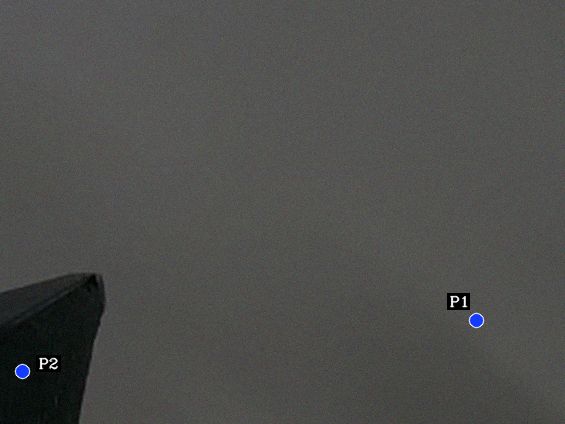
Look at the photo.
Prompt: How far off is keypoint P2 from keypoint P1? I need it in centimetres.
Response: 10.6cm

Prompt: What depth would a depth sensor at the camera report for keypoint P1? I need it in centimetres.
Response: 16.3cm

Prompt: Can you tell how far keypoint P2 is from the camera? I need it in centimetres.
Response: 7.7cm

